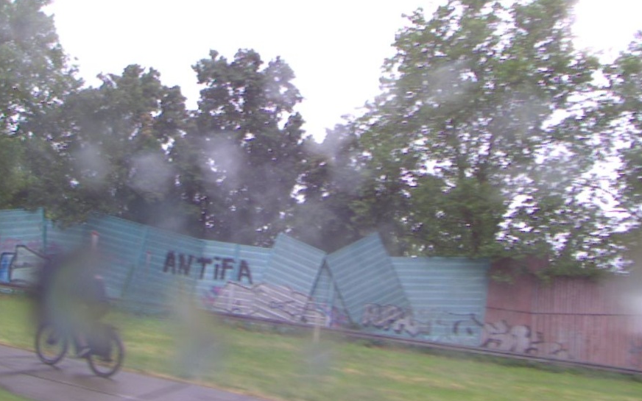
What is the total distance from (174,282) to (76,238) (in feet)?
18.4

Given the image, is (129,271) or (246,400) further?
(129,271)

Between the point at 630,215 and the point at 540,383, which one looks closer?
the point at 540,383

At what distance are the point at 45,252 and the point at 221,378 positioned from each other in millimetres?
27409

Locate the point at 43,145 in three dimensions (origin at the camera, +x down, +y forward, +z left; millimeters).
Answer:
(-3339, 44996, 17327)

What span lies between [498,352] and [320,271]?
9.34 meters

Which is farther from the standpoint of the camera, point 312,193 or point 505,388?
point 312,193

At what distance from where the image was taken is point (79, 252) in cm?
3655

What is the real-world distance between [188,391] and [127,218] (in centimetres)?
2942

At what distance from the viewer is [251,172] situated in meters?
49.5

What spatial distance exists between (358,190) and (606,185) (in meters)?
13.3

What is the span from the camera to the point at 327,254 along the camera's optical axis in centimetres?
3952

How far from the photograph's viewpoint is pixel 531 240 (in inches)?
1358

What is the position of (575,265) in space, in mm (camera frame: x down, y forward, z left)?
(3127, 36235, -12288)

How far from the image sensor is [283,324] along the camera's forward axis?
34.7m

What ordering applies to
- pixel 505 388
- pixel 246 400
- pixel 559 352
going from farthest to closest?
pixel 559 352
pixel 505 388
pixel 246 400

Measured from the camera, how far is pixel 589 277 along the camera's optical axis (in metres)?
36.2

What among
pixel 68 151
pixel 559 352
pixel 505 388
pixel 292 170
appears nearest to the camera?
pixel 505 388

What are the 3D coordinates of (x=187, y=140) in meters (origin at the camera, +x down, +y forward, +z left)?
(-3.20, 41.42, 7.59)

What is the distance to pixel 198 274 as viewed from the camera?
36448 mm

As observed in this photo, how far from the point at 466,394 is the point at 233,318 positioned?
2040cm

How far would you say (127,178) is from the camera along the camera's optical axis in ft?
127

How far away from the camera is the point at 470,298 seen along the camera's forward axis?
1429 inches
